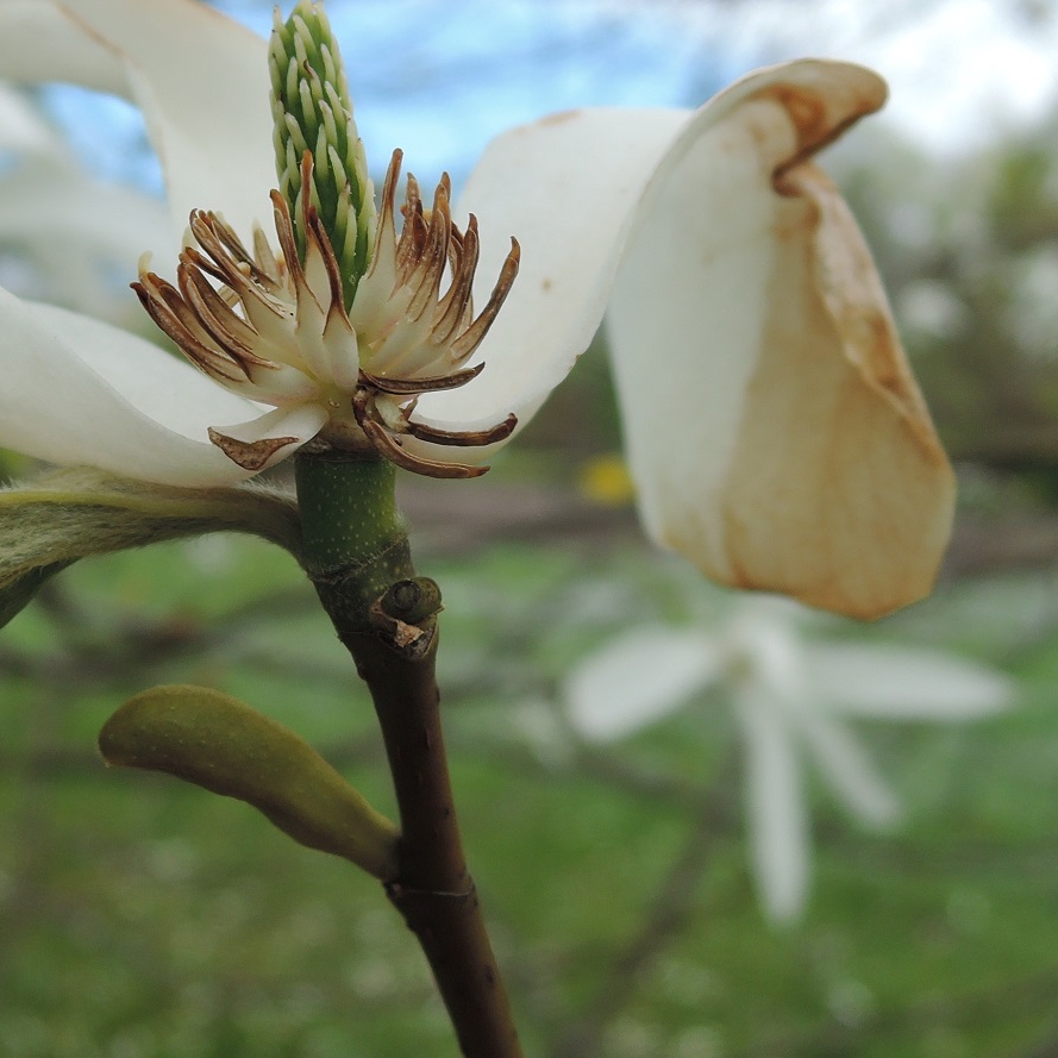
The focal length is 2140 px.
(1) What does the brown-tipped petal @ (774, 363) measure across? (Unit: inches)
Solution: 0.7in
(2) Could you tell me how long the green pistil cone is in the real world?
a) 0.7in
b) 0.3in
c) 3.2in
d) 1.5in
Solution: a
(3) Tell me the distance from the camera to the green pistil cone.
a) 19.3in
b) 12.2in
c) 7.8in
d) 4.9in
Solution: d
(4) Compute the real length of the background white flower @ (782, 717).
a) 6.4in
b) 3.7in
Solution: b
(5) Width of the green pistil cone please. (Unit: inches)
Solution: 0.2in
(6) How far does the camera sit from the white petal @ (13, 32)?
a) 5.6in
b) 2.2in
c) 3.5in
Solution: a
